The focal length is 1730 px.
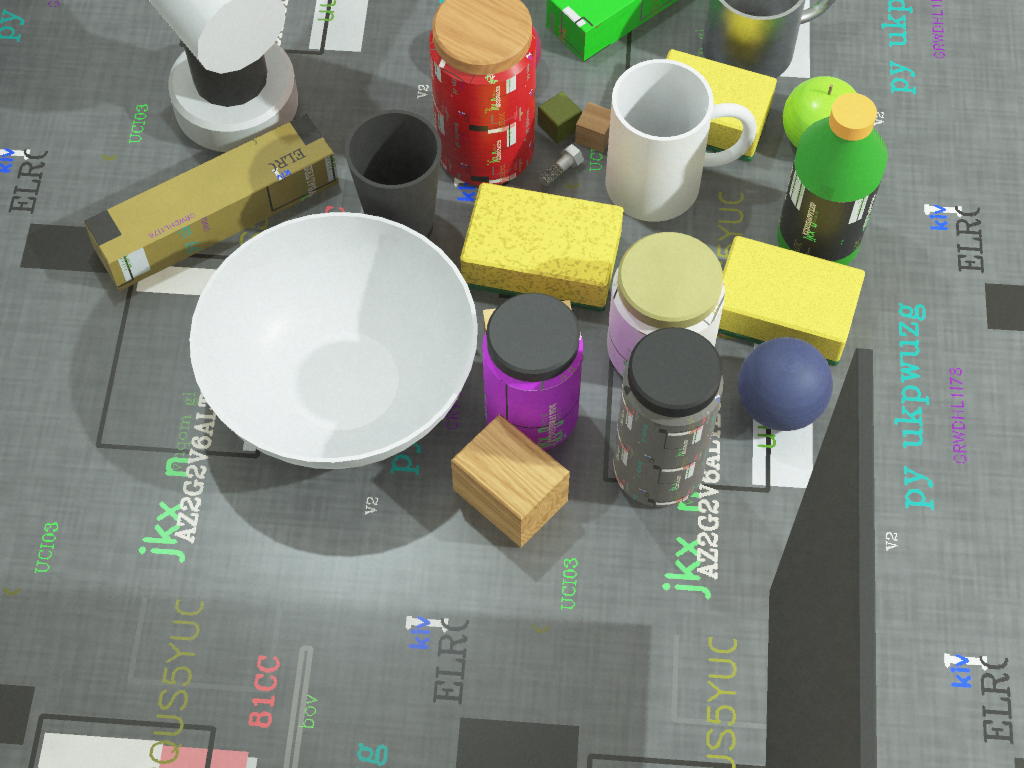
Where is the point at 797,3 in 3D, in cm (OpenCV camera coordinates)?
(21.6, -28.7, 130.6)

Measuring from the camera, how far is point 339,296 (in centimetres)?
125.8

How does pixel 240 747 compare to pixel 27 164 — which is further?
pixel 27 164

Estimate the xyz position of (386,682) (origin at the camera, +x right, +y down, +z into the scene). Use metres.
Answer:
(-0.083, 0.196, 1.137)

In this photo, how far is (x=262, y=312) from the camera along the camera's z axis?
1241mm

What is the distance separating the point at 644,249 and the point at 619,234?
10.2 centimetres

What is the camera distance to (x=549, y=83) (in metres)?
1.368

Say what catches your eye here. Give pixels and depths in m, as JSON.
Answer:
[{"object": "mug", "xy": [665, 163], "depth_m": 1.240}, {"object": "jar", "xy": [484, 88], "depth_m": 1.210}]

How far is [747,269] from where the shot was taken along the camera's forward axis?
1.243m

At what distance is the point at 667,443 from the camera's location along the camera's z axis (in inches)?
43.40

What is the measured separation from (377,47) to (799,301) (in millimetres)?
407

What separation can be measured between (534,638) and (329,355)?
259 mm

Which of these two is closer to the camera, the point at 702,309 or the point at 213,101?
the point at 702,309

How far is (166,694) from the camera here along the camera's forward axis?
44.64 inches

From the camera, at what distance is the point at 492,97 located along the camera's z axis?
1.220 metres

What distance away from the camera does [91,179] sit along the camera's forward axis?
1.326 m

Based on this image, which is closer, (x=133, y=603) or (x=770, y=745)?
(x=770, y=745)

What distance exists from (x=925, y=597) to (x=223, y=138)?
2.024ft
